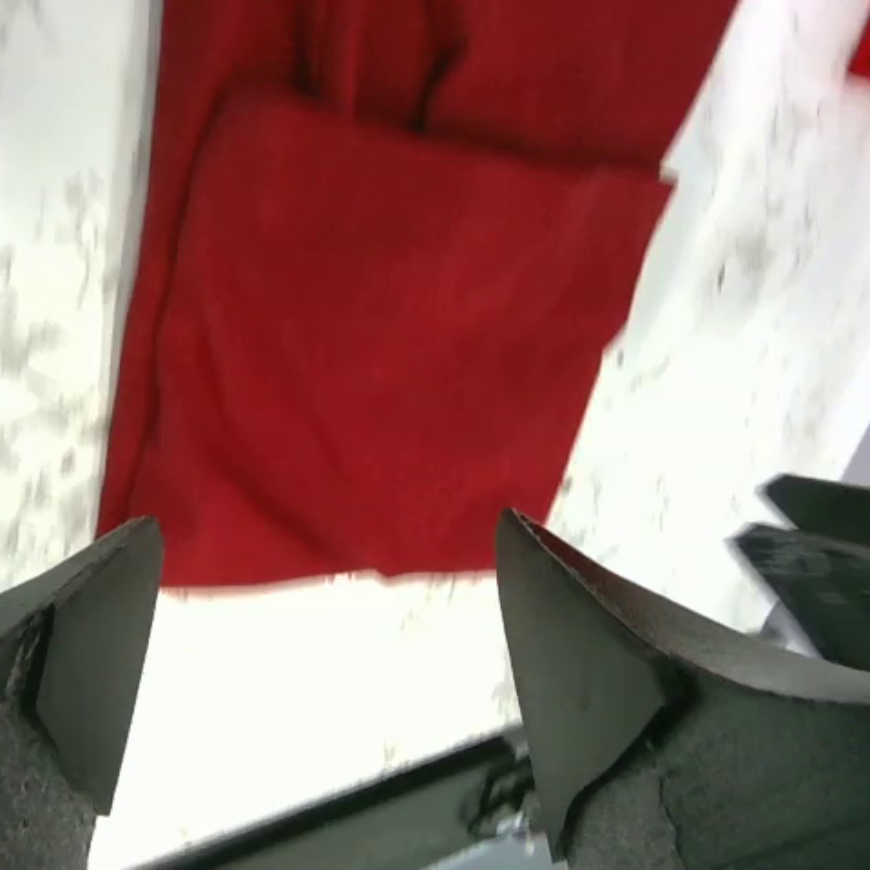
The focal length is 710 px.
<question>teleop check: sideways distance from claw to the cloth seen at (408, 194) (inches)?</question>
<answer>1.2in right</answer>
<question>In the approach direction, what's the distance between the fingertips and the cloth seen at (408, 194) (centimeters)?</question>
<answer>~15.3cm</answer>
